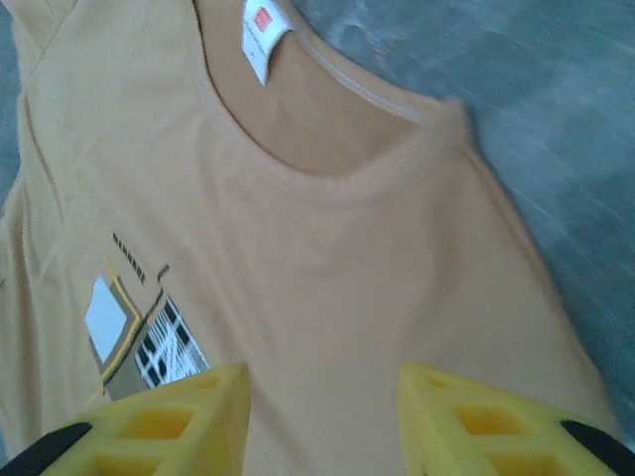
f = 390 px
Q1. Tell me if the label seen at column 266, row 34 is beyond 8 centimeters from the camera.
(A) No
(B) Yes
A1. B

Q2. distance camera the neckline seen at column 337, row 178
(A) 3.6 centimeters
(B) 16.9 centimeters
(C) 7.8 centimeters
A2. B

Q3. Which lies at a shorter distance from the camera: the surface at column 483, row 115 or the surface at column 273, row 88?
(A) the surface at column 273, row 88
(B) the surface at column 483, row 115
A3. B

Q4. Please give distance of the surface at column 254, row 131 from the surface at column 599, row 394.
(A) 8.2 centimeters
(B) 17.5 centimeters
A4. B

